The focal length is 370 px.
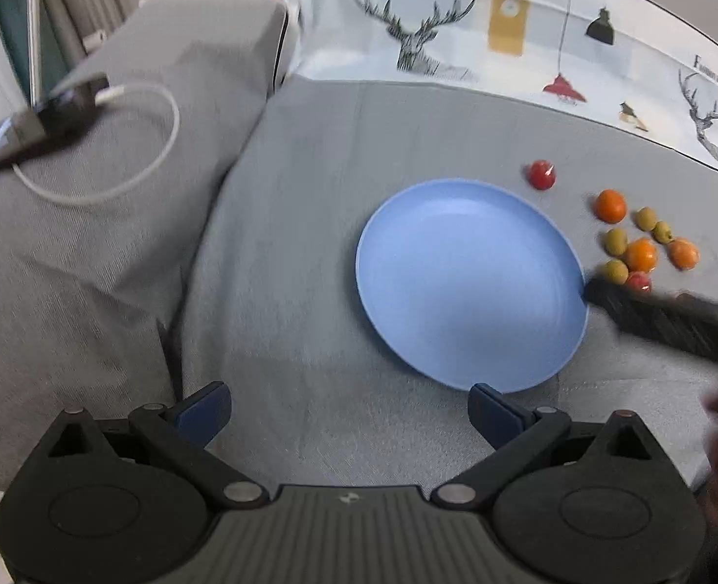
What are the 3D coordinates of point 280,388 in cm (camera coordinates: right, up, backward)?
(-5.6, -6.9, -25.2)

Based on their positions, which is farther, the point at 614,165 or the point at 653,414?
the point at 614,165

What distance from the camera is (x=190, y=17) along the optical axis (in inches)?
10.17

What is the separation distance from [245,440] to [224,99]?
11.39 inches

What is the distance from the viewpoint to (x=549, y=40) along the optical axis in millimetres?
429

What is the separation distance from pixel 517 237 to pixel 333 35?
1.400 ft

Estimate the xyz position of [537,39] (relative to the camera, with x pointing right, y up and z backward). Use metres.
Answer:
(0.291, 0.410, -0.433)

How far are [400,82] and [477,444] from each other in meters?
0.453

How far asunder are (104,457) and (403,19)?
2.023ft

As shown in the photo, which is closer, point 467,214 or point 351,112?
point 467,214

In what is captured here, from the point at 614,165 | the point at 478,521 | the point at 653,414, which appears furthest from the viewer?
the point at 614,165

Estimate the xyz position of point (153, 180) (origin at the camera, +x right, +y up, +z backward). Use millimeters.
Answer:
(-136, 74, -207)

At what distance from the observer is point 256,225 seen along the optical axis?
31.8 cm

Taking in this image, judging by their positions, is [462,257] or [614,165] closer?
[462,257]

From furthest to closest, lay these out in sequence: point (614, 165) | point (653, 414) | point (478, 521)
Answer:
point (614, 165), point (653, 414), point (478, 521)

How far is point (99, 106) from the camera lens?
0.585 ft

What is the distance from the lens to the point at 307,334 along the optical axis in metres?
0.271

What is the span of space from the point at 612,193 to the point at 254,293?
1.262 ft

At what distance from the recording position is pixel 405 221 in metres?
0.315

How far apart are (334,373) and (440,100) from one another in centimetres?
37.7

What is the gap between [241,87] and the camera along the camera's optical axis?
1.025ft

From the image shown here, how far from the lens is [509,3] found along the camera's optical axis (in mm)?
397

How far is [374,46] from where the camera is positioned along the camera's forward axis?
0.483m
